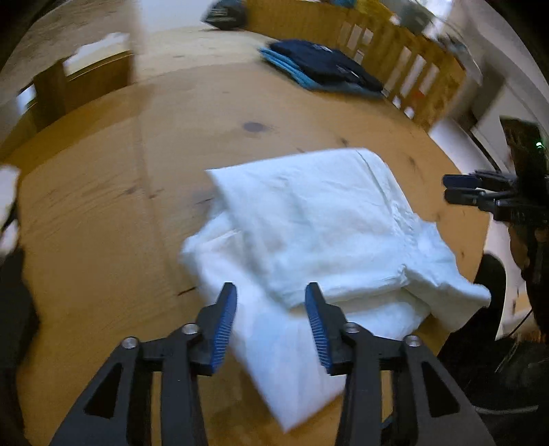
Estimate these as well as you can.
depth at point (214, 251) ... 0.148 meters
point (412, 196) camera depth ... 0.275 meters
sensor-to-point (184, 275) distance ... 0.164 meters
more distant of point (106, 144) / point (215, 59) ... point (215, 59)
